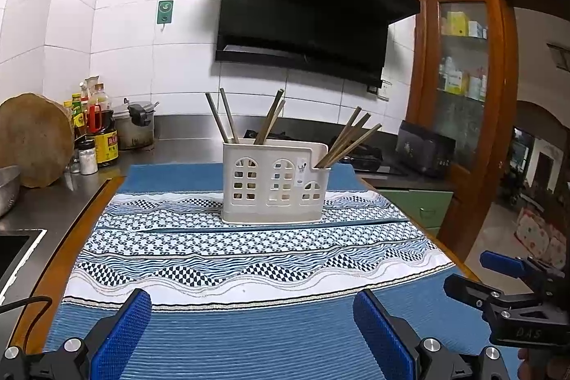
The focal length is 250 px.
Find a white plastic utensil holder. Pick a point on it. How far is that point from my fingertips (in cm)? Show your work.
Where the fingertips would meet: pixel (251, 285), depth ≈ 13.1 cm
White plastic utensil holder: pixel (272, 182), depth ≈ 42.3 cm
Forward = object depth - fingertip depth = 42.3 - 13.1 = 29.2 cm
Right of the fingertips ≈ 3.5 cm
Down from the fingertips ≈ -9.7 cm
Straight-line distance = √(forward² + right² + down²) = √(29.2² + 3.5² + (-9.7)²) = 31.0 cm
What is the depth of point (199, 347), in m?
0.242
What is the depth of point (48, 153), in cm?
54.9
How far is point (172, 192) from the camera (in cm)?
56.3
